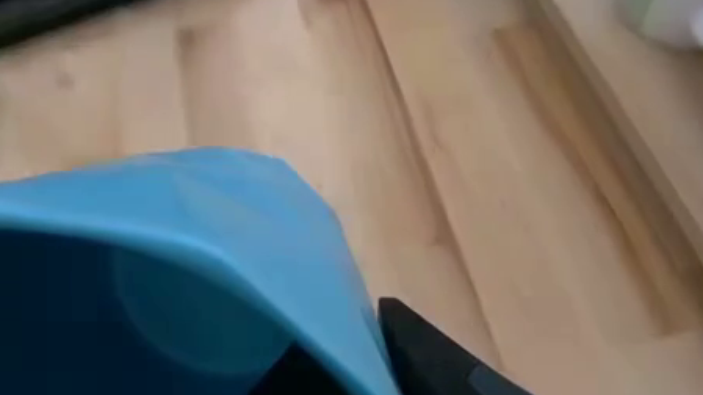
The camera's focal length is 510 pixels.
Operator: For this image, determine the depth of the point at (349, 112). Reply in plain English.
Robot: The point at (349, 112) appears at a camera distance of 319 millimetres.
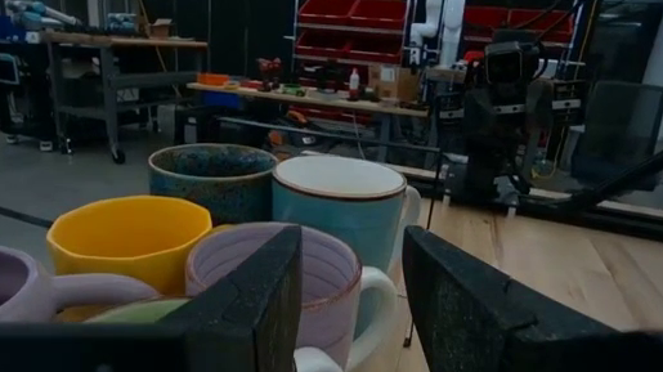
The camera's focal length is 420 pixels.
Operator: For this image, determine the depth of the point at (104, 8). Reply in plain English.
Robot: The point at (104, 8) appears at a camera distance of 4265 millimetres.
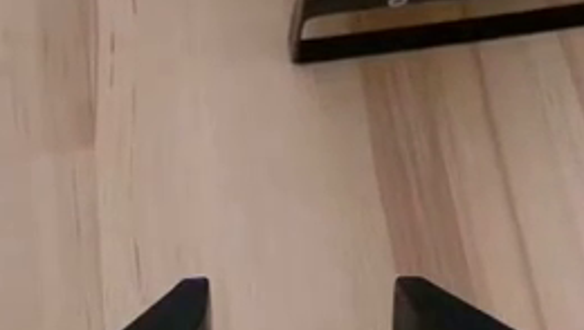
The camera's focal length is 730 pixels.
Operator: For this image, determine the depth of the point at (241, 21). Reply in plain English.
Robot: The point at (241, 21) appears at a camera distance of 314 millimetres.
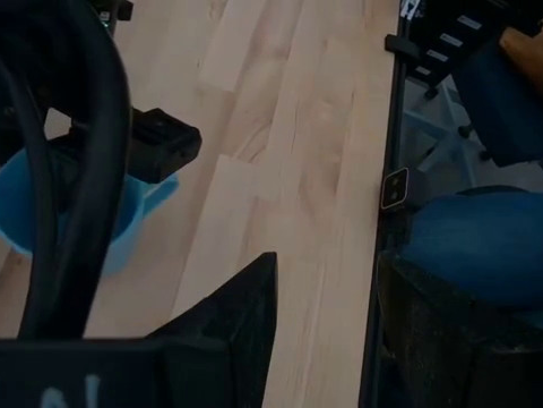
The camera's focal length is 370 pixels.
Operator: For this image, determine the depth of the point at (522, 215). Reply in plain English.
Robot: The point at (522, 215) appears at a camera distance of 574 millimetres.
